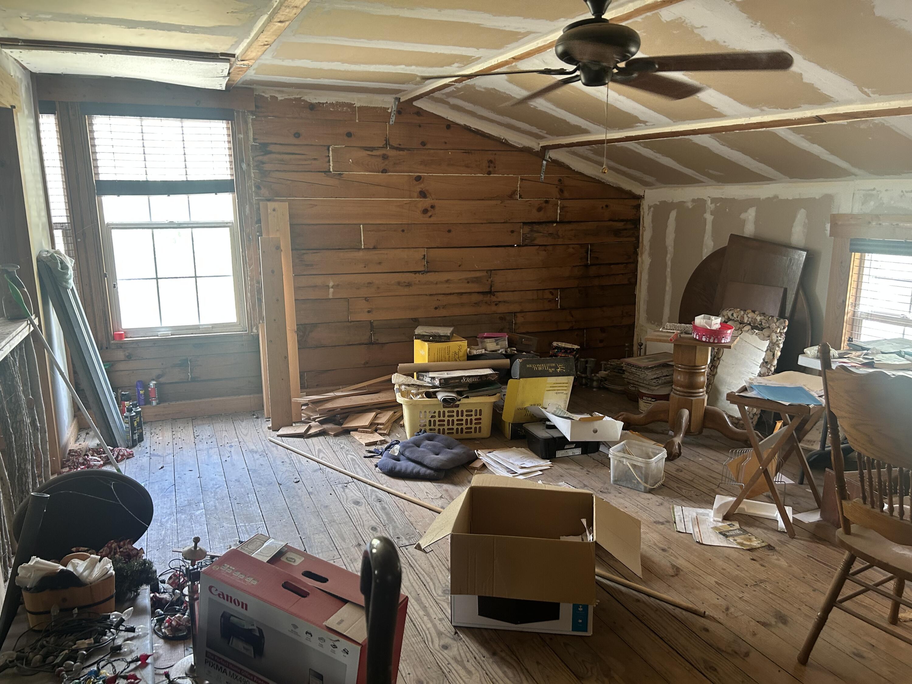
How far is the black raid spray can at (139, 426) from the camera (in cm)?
436.5
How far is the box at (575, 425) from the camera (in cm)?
423.8
